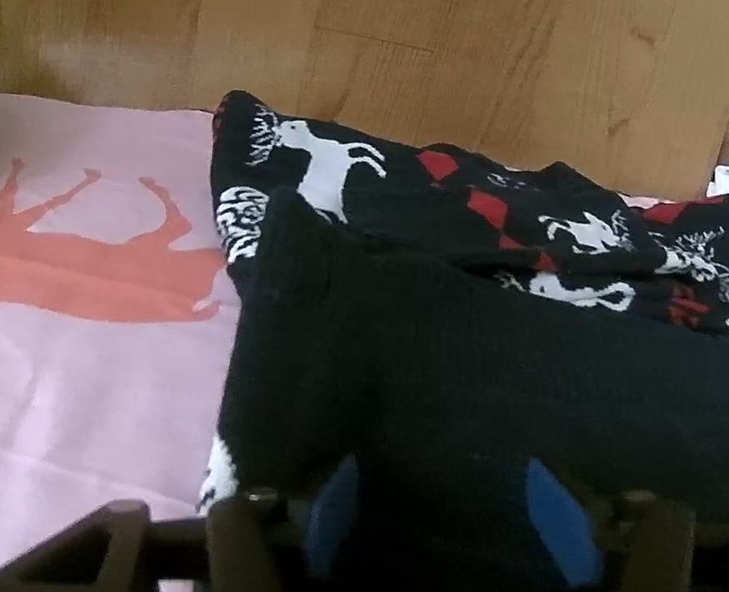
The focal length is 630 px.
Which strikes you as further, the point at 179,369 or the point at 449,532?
the point at 179,369

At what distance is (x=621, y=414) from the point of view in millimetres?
196

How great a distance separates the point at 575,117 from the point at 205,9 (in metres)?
0.296

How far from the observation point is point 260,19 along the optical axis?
41.9 cm

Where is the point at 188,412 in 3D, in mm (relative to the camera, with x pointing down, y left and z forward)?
(34, 54, 181)

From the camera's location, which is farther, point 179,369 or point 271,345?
point 179,369

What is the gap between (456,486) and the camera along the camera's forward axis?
6.34 inches

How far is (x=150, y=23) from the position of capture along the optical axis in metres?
0.411

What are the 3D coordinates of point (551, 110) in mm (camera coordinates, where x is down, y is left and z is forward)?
(-149, -144, 465)

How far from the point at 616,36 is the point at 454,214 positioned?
0.890 feet

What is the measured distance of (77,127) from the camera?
0.365 metres

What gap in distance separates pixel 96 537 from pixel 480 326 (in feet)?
0.509

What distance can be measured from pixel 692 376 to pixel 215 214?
0.208 meters

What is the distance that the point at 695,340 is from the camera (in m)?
0.240

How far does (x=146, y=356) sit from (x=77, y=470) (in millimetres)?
52

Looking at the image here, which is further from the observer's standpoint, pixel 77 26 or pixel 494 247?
pixel 77 26

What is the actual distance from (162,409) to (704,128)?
48.7 centimetres

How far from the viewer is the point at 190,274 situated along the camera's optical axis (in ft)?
0.797

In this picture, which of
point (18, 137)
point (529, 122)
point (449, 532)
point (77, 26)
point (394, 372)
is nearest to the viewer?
point (449, 532)

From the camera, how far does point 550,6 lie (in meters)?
0.422

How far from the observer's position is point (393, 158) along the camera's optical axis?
31.3 cm

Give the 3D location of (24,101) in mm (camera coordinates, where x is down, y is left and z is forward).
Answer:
(-142, 252, 395)

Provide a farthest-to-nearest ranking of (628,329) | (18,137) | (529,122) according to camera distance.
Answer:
(529,122), (18,137), (628,329)
